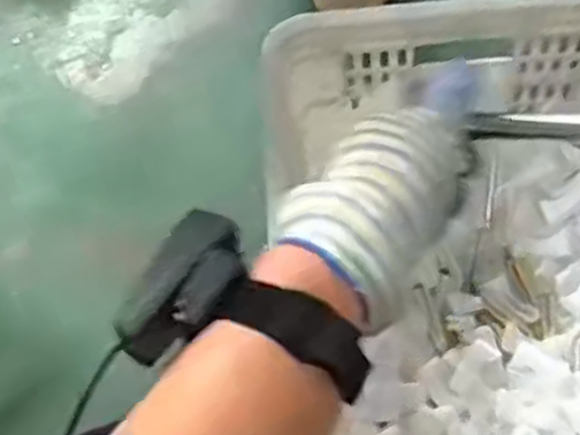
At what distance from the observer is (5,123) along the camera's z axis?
3.291 ft

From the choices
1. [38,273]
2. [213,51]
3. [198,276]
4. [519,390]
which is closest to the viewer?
[198,276]

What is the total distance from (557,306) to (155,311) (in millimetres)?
534

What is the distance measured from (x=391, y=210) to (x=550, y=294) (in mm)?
476

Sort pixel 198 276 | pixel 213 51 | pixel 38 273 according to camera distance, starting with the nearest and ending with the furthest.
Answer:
pixel 198 276 < pixel 38 273 < pixel 213 51

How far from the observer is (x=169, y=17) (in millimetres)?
1054

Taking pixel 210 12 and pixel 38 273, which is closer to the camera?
pixel 38 273

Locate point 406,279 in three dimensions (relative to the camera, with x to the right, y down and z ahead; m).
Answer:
(0.115, 0.061, 0.772)

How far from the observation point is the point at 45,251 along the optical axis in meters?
0.92

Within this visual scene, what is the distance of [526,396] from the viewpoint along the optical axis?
0.73 m

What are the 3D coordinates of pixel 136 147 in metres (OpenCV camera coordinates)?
(-0.175, -0.079, 0.957)

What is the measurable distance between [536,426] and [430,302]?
156mm

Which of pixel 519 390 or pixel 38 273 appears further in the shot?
pixel 38 273

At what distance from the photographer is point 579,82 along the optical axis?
770 mm

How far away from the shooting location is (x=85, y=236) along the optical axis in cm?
92.0

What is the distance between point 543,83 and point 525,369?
282mm

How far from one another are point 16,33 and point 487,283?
690 millimetres

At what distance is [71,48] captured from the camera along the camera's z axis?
3.485ft

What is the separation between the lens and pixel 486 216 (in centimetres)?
77.9

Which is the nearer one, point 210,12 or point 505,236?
point 505,236

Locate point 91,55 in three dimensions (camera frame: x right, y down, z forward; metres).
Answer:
(-0.246, -0.201, 1.053)

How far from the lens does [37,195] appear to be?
3.104 feet

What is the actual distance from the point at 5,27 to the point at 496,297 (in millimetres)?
724
